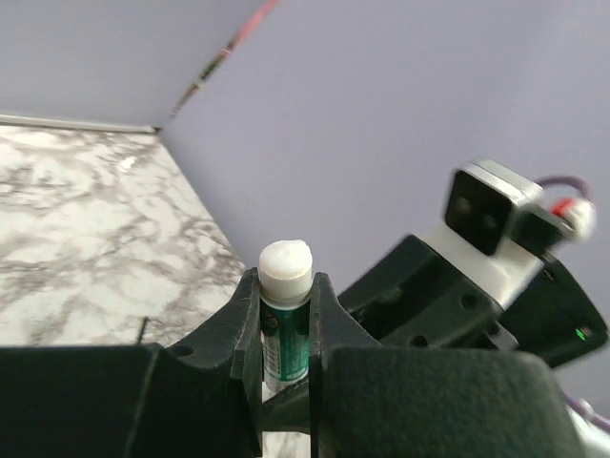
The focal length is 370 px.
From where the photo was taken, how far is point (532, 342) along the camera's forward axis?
0.782 ft

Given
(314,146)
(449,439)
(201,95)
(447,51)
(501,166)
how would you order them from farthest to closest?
(201,95)
(314,146)
(447,51)
(501,166)
(449,439)

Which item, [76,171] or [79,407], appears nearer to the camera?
[79,407]

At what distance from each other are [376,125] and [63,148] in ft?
1.751

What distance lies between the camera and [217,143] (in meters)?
0.823

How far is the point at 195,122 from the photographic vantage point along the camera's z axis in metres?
0.835

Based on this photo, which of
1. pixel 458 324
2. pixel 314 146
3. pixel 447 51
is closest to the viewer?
pixel 458 324

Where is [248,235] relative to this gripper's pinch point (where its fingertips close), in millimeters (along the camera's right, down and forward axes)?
(-127, -15, 683)

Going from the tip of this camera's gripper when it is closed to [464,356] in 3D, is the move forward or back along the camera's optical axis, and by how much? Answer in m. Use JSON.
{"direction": "back", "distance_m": 0.116}

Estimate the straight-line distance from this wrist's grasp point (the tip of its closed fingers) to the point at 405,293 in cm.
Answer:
8.4

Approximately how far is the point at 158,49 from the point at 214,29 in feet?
0.389

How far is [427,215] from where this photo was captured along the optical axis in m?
0.688

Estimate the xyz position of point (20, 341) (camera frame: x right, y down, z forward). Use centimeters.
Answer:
(-31.3, 11.7, 40.2)

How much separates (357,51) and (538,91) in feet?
1.016

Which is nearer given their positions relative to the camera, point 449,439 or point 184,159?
point 449,439

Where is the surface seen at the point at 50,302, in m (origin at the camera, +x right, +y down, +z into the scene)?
(-0.313, 0.084, 0.450)

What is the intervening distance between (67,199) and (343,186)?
1.535 ft

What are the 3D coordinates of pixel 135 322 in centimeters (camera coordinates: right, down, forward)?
(-24.4, 12.6, 52.5)

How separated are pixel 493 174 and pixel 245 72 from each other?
67.9cm

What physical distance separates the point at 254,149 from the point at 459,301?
2.189ft

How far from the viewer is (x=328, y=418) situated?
0.029m

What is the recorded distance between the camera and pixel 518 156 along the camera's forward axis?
24.20 inches

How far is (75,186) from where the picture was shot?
575mm

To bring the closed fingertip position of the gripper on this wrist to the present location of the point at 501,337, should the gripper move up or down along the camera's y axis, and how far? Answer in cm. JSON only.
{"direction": "down", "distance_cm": 3.6}

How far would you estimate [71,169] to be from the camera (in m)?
0.588

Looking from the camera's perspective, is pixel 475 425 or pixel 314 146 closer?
pixel 475 425

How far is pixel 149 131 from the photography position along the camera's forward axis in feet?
2.687
